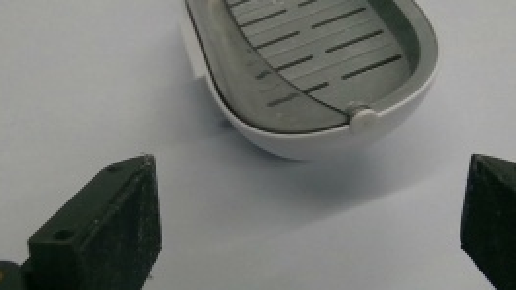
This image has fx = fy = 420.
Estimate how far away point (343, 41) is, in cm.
17.7
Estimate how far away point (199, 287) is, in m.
0.148
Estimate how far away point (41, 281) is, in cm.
6.5
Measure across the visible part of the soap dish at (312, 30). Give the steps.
Real size ≈ 9.8 cm
Edge pixels: (185, 40), (437, 40)
Size in pixels = 437 − 185 = 252 px
